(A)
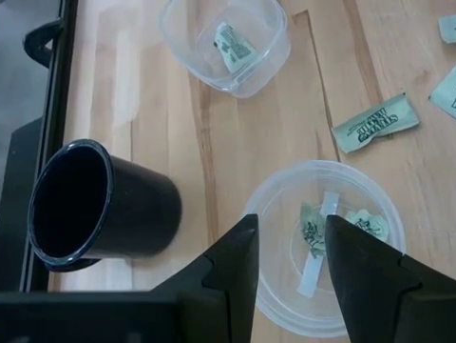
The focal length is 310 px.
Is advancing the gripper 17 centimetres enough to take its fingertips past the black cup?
yes
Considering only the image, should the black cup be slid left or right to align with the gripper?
right
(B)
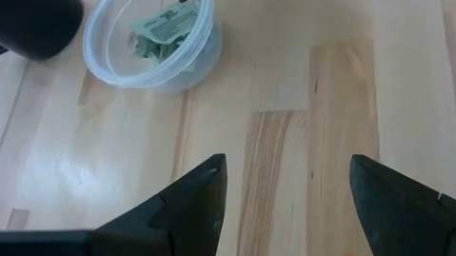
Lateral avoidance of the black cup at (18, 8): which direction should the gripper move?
right
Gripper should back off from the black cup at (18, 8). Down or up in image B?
down
